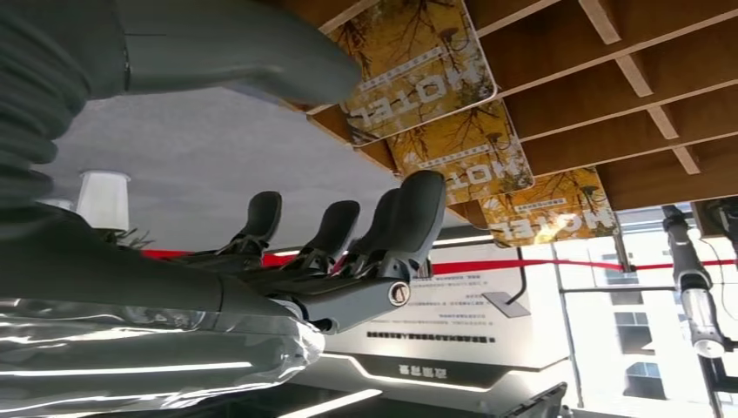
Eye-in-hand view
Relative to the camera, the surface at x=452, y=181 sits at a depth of 0.168m.
